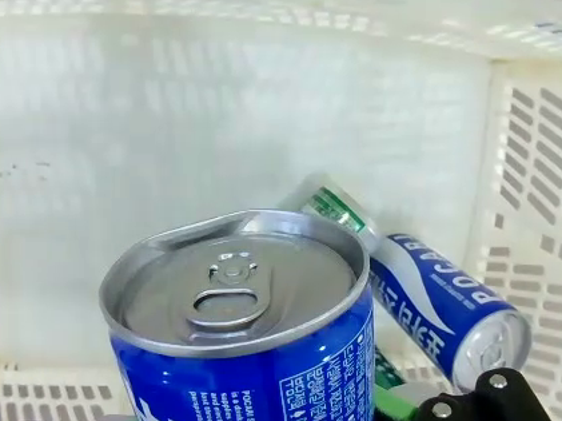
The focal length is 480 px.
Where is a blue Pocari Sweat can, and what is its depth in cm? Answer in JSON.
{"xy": [240, 312], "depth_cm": 8.6}
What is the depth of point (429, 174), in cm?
32.8
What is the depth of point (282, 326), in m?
0.08
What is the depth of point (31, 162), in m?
0.28
